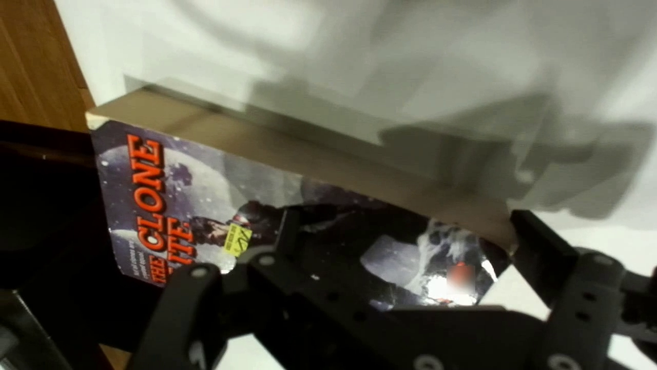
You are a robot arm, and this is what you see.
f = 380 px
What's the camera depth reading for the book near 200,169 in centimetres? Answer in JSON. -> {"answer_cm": 15.4}
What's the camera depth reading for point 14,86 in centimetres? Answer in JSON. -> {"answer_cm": 90.0}
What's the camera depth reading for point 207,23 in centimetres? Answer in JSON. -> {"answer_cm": 15.3}
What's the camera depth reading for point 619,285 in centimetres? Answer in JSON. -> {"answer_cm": 10.6}
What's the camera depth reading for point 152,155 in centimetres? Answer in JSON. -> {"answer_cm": 15.5}
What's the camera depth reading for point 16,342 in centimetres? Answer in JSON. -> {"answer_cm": 58.2}
